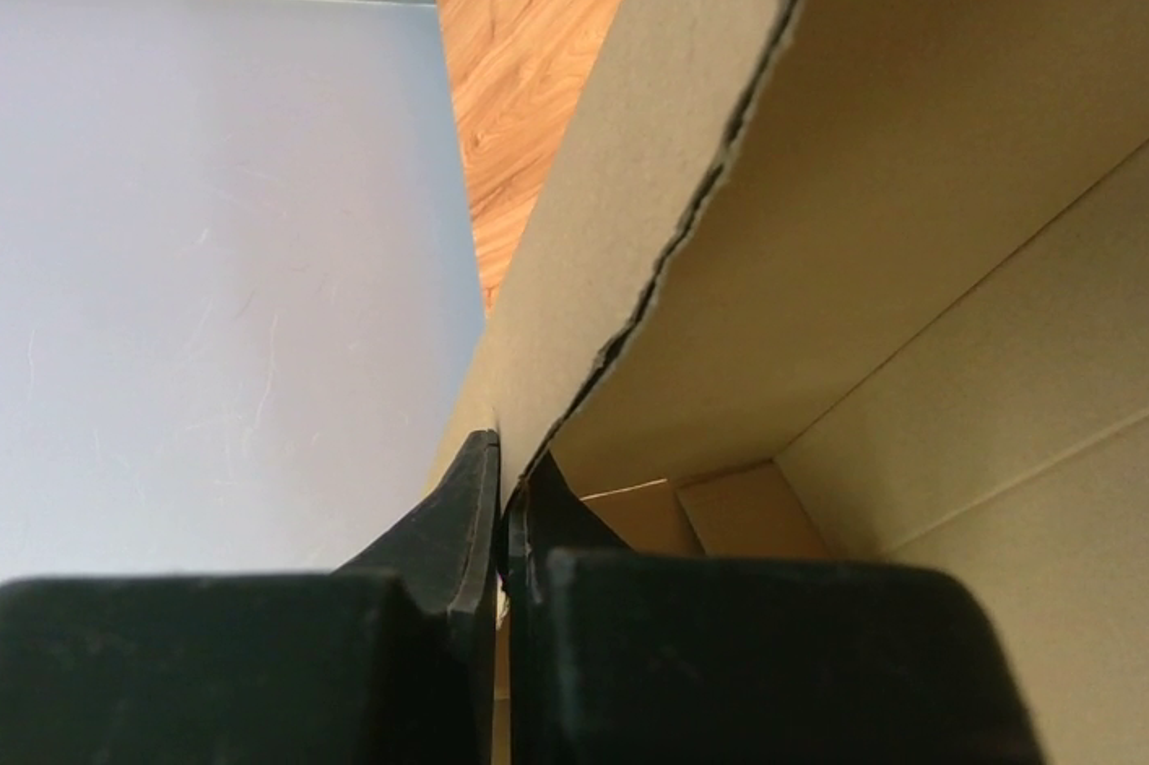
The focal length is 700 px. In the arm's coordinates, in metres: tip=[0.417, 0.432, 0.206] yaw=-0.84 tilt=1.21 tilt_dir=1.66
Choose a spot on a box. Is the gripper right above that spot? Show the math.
Box: pixel (844, 322)
Where the gripper would land: (1012, 351)
Offset right in the picture ≈ -0.021 m
Offset up in the picture ≈ 0.011 m
Picture right, in the arm's axes = (cos(yaw), sin(yaw)) = (cos(-0.84), sin(-0.84)) = (0.667, -0.745)
Picture up, in the arm's axes = (-sin(yaw), cos(yaw)) = (0.745, 0.667)
Move = offset right × picture right + offset up × picture up = -0.021 × (0.667, -0.745) + 0.011 × (0.745, 0.667) = (-0.006, 0.023) m
Goal = tip + move = (0.417, 0.432) + (-0.006, 0.023) = (0.411, 0.455) m
Length of the move = √((-0.006)² + 0.023²) = 0.024 m
Lined up (within 0.02 m)? 0.024 ≥ 0.02, so no
